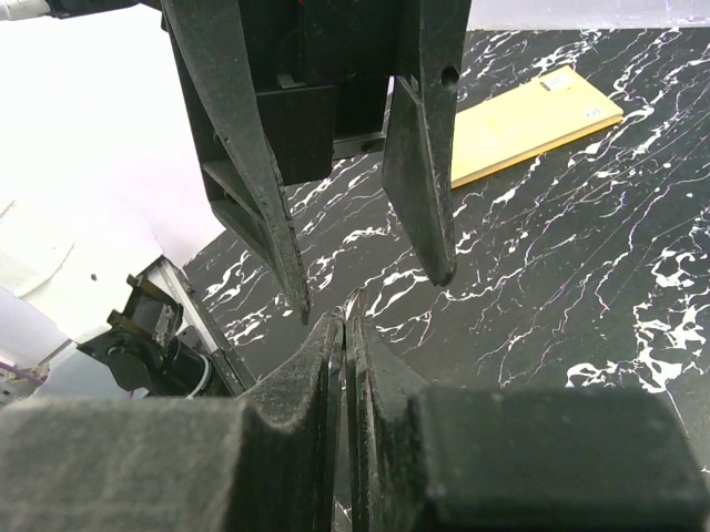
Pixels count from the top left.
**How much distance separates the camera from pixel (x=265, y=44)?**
0.153 m

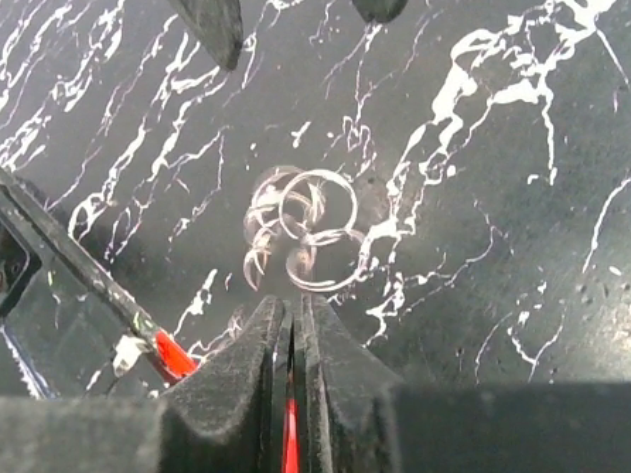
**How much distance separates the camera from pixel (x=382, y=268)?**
0.250 m

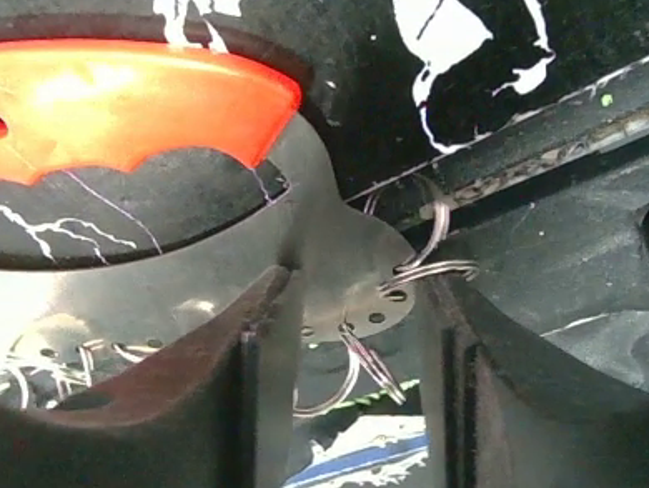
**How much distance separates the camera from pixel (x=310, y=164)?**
0.132 m

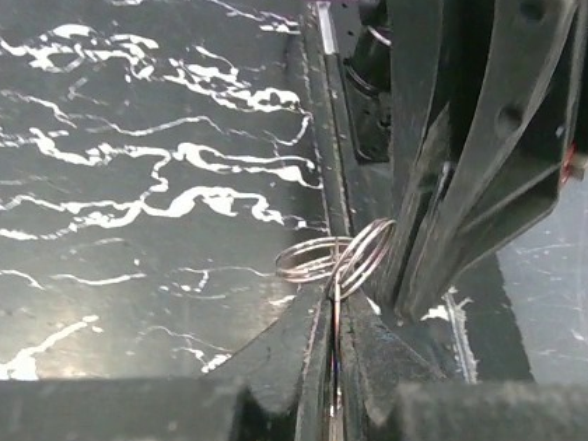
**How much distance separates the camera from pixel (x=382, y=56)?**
0.455 m

